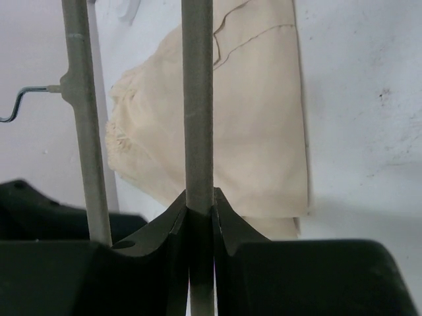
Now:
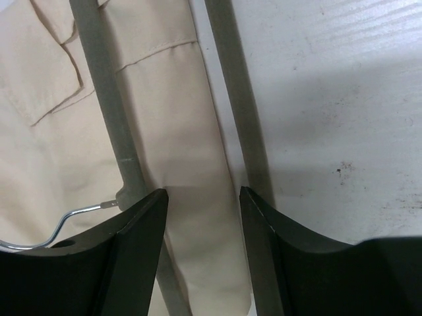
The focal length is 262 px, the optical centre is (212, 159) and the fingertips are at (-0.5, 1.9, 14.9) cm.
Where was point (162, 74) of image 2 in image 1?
[271, 41]
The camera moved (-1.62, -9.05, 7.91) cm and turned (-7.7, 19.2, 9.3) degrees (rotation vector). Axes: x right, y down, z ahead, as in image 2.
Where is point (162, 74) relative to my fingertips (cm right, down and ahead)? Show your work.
In image 1: (271, 41)
Lens distortion: small
Corrected for the turn = (271, 41) rotated by (7.7, -19.2, -9.3) degrees = (159, -5)
Shift in y = -5 − 74 = -79 px
Pixels from centre = -5 − 159 = -164 px
Depth = (focal length × move down − pixels from centre × move ahead) ÷ shift = (262 × (-9.05) − (-164) × 7.91) ÷ (-79) = (-2371.1 − (-1297.24)) ÷ (-79) = -1073.86 ÷ (-79) = 13.6 cm
Right of the camera = (x − centre x) × depth ÷ focal length = (162 − 212) × 13.6 ÷ 262 = -2.6 cm
Down from the camera = (y − centre y) × depth ÷ focal length = (74 − 159) × 13.6 ÷ 262 = -4.4 cm
Offset = (right, down, depth) − fingertips = (-2.6, -4.4, 13.6) − (-0.5, 1.9, 14.9) = (-2.1, -6.3, -1.3) cm
Would closing now pinch that exact spot? no
